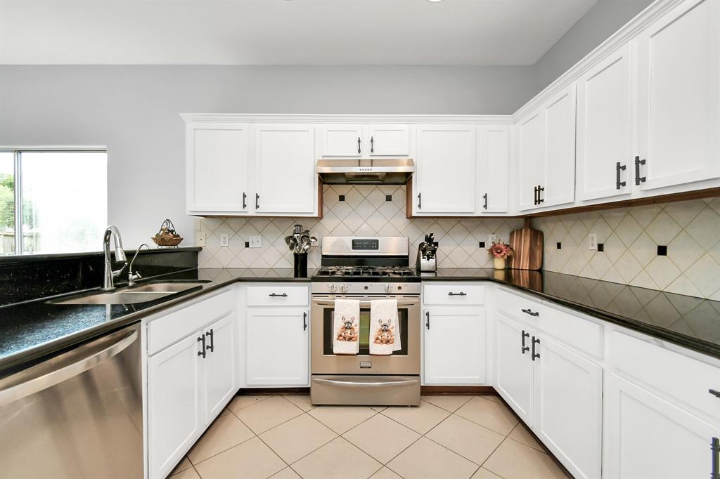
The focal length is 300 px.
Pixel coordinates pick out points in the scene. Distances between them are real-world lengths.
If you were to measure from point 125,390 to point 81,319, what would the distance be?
32cm

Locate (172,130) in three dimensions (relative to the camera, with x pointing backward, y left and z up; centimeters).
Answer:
(-295, 183, 107)

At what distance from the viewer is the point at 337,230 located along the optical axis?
112 inches

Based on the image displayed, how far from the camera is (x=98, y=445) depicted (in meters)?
1.05

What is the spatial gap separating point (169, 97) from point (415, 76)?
2381 millimetres

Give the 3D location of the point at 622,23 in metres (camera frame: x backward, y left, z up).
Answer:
(-1.89, -1.64, 1.35)

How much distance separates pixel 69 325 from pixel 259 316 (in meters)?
1.27

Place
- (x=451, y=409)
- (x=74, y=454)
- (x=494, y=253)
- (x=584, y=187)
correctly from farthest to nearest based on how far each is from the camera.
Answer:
1. (x=494, y=253)
2. (x=451, y=409)
3. (x=584, y=187)
4. (x=74, y=454)

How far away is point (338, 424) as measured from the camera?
197 centimetres

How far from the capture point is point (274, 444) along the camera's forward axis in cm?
178

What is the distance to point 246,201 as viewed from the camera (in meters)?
2.50

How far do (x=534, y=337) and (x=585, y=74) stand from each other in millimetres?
1499

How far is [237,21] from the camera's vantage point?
90.6 inches

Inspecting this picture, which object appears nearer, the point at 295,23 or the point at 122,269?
the point at 122,269

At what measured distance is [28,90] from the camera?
2922 millimetres

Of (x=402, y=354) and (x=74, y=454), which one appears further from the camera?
(x=402, y=354)

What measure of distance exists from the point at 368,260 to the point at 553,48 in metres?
2.41

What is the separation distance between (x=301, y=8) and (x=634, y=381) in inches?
110

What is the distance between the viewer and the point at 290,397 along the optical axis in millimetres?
2299

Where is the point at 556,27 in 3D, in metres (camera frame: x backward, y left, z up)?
(-2.34, -1.52, 1.65)

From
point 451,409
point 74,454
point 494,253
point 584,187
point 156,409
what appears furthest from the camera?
point 494,253

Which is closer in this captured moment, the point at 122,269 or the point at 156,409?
the point at 156,409

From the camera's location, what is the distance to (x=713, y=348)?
2.73 feet
